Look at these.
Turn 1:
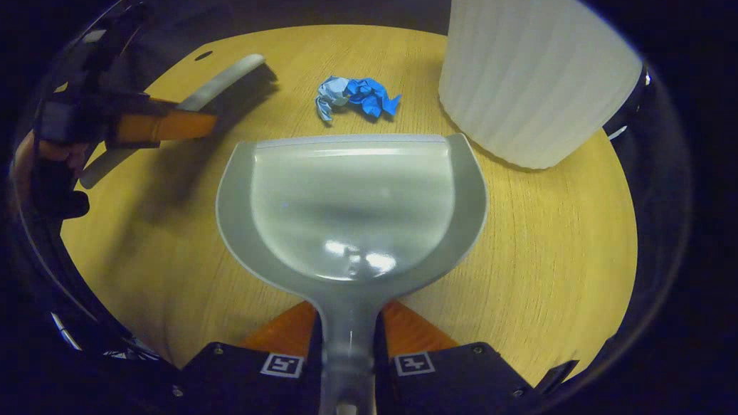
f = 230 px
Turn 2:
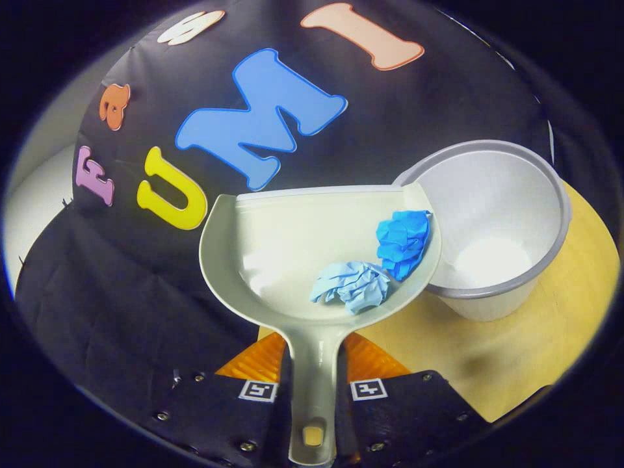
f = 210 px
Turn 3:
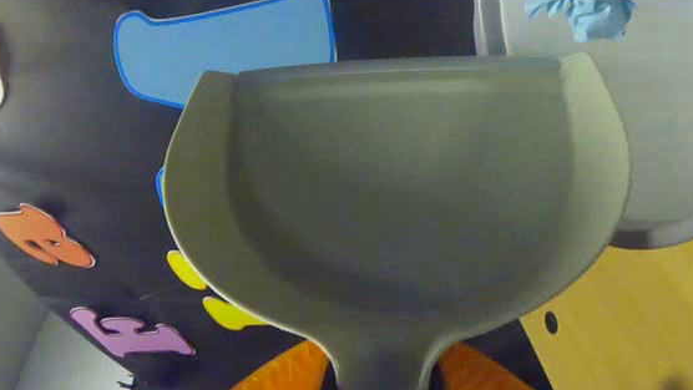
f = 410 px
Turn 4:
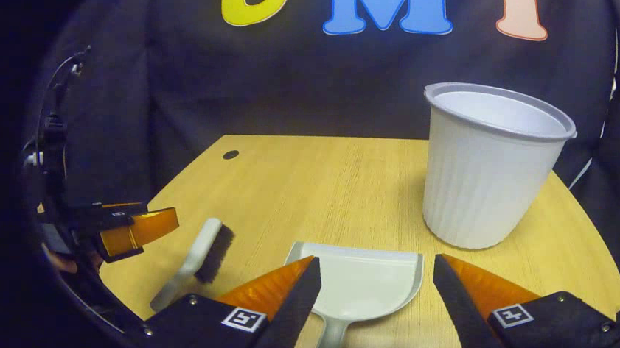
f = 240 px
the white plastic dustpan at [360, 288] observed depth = 0.245 meters
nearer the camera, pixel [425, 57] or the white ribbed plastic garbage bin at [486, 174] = The white ribbed plastic garbage bin at [486, 174]
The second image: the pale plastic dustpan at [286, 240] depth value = 0.190 meters
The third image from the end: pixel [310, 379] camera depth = 0.094 meters
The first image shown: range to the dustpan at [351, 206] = 0.181 meters
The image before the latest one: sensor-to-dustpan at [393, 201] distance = 0.168 meters
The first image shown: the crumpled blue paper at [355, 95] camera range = 0.212 meters
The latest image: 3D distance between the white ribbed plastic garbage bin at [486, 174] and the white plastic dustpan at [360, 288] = 0.201 meters
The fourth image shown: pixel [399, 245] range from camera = 0.289 meters
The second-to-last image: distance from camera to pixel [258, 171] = 0.183 meters
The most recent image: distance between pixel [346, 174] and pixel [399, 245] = 0.195 meters
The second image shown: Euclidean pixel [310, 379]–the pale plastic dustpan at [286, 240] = 0.133 meters
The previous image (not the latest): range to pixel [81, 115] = 0.545 meters
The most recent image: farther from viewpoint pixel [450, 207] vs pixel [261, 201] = Pixel [261, 201]
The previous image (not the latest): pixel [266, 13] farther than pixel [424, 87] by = 0.283 meters
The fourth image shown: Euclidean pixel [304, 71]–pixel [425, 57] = 0.284 meters
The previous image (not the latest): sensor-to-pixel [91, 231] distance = 0.689 meters
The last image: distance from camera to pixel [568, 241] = 0.183 meters
